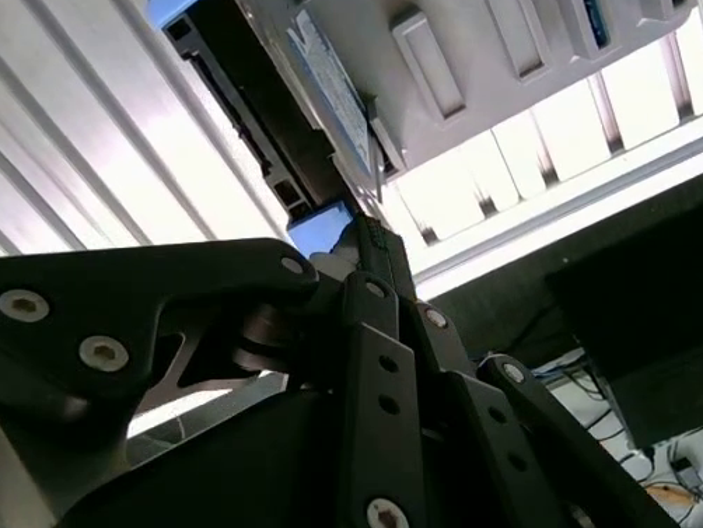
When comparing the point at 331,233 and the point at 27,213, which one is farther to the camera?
the point at 27,213

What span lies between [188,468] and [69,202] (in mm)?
317

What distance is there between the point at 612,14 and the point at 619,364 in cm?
89.0

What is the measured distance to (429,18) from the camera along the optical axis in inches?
11.23

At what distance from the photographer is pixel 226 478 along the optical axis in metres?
0.07

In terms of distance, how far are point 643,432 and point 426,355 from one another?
1146mm

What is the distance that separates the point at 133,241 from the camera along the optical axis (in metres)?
0.35

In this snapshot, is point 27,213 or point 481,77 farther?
point 27,213

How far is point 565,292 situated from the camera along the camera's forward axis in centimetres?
125.8

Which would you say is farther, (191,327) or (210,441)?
(191,327)

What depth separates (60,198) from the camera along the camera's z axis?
1.102 feet

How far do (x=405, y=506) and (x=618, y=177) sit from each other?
32.1 centimetres

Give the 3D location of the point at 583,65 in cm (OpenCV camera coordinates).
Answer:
(12.2, -10.4, 29.9)

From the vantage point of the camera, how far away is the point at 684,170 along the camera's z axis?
0.34m

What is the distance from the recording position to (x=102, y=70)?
30.1cm

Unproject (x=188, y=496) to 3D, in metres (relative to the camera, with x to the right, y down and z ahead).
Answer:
(-0.019, 0.028, 0.064)

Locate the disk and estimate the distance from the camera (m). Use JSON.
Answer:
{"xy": [305, 83], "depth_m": 0.173}

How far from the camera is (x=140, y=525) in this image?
5.8 cm
